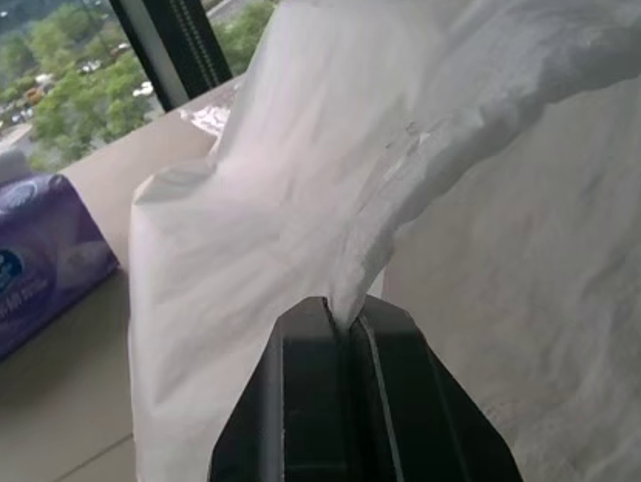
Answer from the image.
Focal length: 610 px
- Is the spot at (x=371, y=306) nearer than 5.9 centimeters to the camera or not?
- nope
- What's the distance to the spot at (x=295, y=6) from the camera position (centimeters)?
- 26 centimeters
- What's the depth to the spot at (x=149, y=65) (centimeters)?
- 95 centimeters
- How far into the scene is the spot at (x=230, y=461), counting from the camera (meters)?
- 0.06 meters
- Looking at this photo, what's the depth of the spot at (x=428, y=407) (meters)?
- 0.07 meters
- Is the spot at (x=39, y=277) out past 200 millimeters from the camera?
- yep
